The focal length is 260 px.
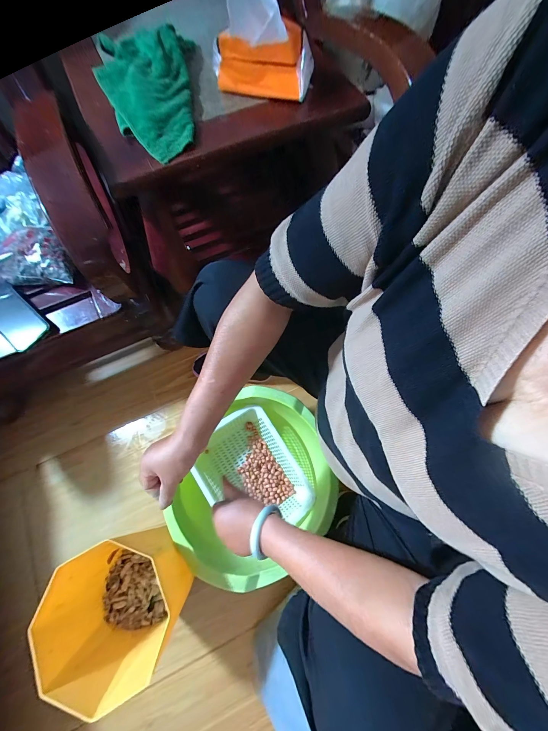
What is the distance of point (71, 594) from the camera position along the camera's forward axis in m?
0.479

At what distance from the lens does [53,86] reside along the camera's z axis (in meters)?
0.653

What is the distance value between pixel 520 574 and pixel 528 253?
0.203m

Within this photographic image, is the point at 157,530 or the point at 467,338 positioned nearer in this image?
the point at 467,338

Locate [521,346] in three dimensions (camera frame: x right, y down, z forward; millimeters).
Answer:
(140, -11, 150)

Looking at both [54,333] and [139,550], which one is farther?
[54,333]

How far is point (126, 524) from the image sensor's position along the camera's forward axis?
2.287 feet

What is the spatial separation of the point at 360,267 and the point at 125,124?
0.516 meters

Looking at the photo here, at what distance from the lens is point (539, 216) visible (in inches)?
5.33

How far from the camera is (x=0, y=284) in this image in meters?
0.569

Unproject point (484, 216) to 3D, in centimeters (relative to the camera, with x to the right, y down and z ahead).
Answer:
(12.3, -8.6, 15.4)

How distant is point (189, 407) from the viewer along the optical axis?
348mm

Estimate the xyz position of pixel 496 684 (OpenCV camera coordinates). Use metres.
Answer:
(0.154, 0.221, 0.183)

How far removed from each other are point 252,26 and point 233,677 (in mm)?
1209

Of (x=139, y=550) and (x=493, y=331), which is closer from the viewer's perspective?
(x=493, y=331)

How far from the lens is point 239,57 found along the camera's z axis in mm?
463

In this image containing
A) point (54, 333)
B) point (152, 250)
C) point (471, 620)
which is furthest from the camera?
point (152, 250)

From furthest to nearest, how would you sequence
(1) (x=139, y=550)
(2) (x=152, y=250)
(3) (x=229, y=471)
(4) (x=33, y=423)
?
(4) (x=33, y=423)
(3) (x=229, y=471)
(2) (x=152, y=250)
(1) (x=139, y=550)

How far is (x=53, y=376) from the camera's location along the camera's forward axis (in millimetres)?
688

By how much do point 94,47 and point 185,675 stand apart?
140.4 cm

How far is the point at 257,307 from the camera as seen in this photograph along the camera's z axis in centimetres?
31.7

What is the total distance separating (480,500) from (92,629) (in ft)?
2.281

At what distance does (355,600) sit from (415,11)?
1117 mm
